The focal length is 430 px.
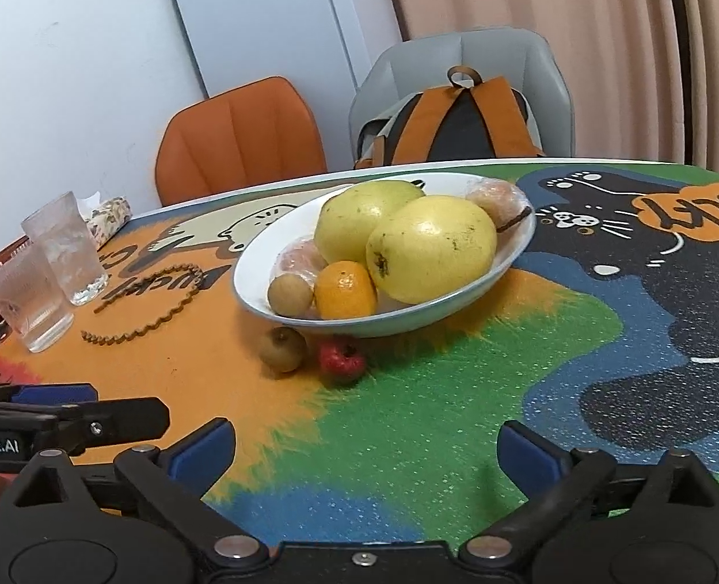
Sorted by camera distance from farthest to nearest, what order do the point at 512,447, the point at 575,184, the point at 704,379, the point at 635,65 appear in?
the point at 635,65, the point at 575,184, the point at 704,379, the point at 512,447

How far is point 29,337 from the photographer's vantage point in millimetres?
370

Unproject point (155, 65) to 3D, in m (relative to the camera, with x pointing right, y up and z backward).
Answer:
(-0.594, 0.673, -1.029)

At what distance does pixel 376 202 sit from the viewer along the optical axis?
26.6cm

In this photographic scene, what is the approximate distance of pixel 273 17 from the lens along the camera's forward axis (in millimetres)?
993

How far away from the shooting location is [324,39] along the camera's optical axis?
1.00 metres

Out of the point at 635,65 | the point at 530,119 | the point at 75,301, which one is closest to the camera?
the point at 75,301

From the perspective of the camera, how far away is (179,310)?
1.150 feet

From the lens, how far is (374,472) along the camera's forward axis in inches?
6.90

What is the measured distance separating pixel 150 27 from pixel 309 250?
1.18 metres

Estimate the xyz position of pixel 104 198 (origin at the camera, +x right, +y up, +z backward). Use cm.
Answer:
(-64.1, 24.4, -92.9)

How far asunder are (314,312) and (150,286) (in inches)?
10.29

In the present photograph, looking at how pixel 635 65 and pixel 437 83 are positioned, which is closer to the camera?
pixel 437 83

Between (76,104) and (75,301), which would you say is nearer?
(75,301)

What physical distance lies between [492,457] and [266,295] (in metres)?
0.17

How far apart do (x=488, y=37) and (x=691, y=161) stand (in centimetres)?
101.7

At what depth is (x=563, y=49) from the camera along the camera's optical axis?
45.21 inches

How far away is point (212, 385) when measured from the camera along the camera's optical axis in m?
0.26

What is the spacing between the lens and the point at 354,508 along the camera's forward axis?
16.2 cm

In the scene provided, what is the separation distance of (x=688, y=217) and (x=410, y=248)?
0.849 ft

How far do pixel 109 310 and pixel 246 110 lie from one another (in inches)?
34.06

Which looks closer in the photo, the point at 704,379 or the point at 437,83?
the point at 704,379

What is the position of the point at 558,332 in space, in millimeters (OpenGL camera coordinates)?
(109, -21, -217)
